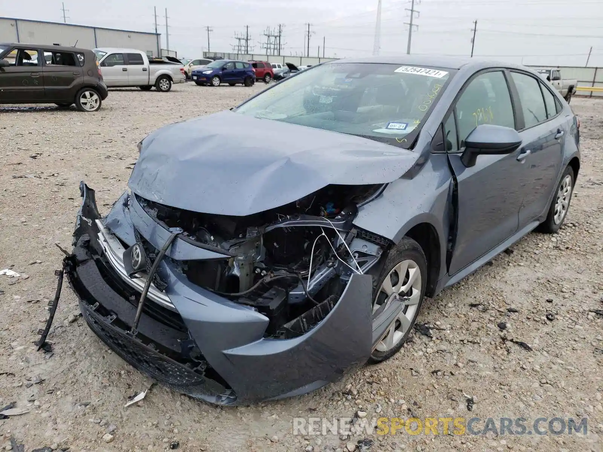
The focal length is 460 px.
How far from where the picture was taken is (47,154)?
714 centimetres

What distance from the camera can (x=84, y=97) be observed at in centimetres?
1170

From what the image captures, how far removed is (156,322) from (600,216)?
211 inches

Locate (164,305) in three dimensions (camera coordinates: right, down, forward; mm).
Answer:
(-629, 364, 2121)

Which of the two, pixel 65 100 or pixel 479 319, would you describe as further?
pixel 65 100

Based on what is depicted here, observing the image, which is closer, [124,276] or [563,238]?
[124,276]

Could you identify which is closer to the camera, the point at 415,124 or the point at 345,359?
the point at 345,359

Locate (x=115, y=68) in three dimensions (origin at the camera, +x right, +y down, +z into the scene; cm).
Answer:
(-705, -599, 1753)

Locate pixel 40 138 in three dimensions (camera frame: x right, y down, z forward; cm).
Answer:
(-465, -155, 821)

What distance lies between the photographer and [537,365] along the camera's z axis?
2.76 meters

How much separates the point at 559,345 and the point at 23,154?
745 centimetres

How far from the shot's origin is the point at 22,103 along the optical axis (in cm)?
1090

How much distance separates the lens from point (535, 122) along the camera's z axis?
379 cm

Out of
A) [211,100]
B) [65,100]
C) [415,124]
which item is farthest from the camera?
[211,100]

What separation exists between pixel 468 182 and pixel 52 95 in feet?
37.0

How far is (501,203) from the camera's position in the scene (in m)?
3.31

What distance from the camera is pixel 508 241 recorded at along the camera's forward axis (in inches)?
147

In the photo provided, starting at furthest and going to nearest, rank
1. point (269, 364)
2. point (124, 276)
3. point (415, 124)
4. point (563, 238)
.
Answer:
point (563, 238) → point (415, 124) → point (124, 276) → point (269, 364)

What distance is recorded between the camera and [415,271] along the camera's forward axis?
265 cm

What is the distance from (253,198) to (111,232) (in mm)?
1044

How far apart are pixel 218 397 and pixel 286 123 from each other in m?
1.81

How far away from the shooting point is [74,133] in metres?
8.93

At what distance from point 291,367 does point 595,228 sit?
4.47 meters
